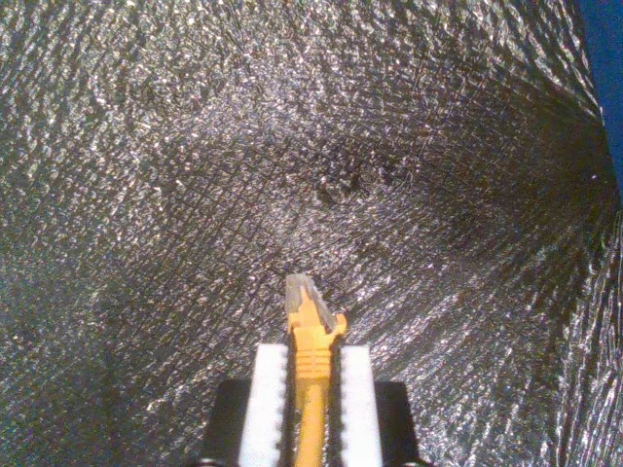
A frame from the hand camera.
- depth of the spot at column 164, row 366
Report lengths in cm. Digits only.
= 32.7
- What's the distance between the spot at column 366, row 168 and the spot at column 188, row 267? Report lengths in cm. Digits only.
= 11.5
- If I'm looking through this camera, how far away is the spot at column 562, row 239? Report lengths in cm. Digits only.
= 35.1
